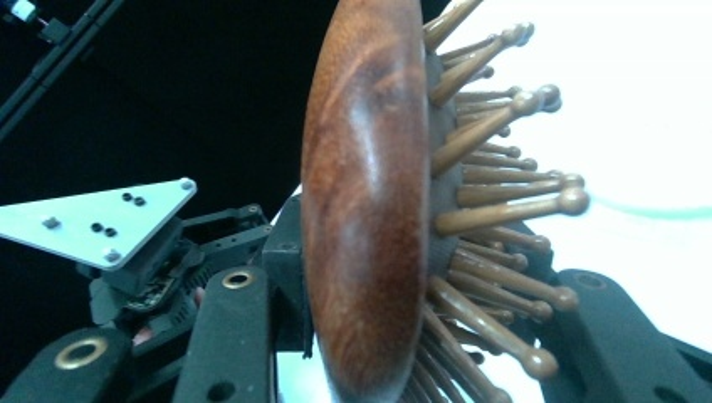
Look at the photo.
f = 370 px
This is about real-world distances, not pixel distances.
Query: What's the distance between the point at (685, 103) and the point at (637, 264)?
Result: 12.0 centimeters
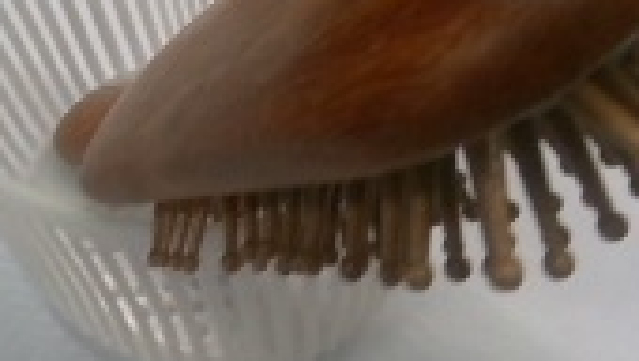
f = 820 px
Query: What's the distance between the point at (16, 43) and the point at (9, 152)?
Result: 3.4 centimeters
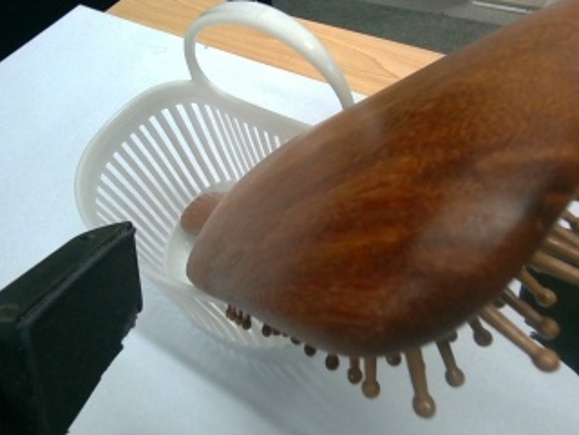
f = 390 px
Query: What's the distance between the point at (333, 202) and the point at (76, 272)?
Result: 4.6 centimeters
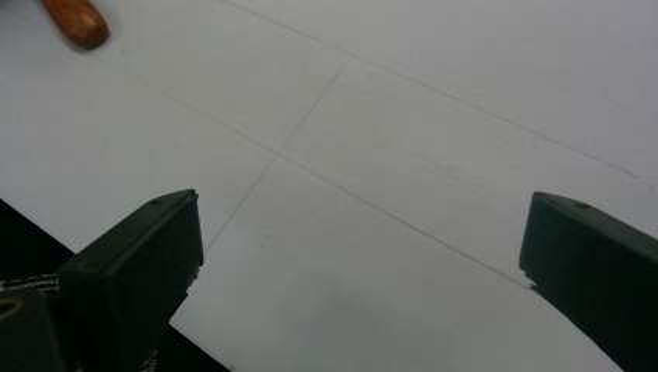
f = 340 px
Query: What's the distance between the point at (295, 192) and the point at (422, 155)?
Result: 8.1 centimeters
